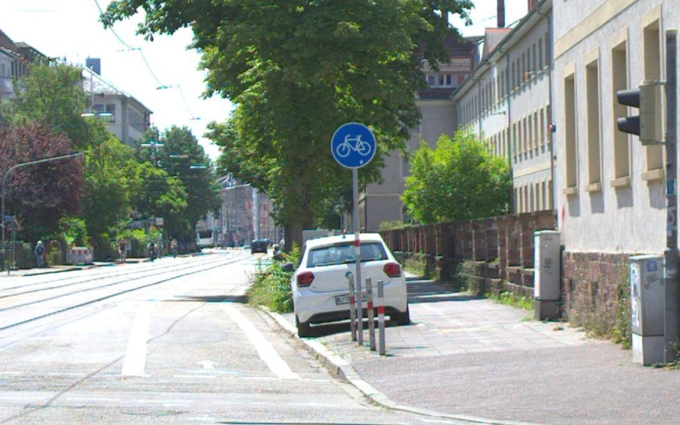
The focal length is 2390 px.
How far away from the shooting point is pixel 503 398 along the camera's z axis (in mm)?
22347

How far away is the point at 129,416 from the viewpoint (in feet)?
66.5

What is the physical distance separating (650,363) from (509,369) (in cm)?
170

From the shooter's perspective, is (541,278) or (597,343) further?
(541,278)

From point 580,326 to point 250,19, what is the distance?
32.2 m

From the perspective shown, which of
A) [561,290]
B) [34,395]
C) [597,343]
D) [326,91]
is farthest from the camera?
[326,91]

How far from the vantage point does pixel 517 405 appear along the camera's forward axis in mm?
21431

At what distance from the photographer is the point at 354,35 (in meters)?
51.1

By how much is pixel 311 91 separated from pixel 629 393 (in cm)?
3145

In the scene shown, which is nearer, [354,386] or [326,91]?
[354,386]

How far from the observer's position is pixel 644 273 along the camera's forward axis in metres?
27.5

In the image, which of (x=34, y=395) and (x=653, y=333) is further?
(x=653, y=333)

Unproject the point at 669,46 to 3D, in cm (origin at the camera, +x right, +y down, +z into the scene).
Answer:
(356, -179, 2599)

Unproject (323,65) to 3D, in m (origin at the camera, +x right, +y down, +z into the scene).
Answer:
(-0.35, -3.11, 51.13)

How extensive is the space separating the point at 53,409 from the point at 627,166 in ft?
35.7

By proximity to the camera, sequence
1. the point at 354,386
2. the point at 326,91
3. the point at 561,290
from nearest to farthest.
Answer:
1. the point at 354,386
2. the point at 561,290
3. the point at 326,91

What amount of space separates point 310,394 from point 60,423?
5.11 metres

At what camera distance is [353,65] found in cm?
5053

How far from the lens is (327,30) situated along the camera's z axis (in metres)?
51.0

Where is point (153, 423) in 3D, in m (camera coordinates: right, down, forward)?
(-1.51, 1.71, 19.44)

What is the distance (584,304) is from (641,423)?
1484 cm

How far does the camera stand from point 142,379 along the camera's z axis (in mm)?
25434

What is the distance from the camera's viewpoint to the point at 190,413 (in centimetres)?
2068
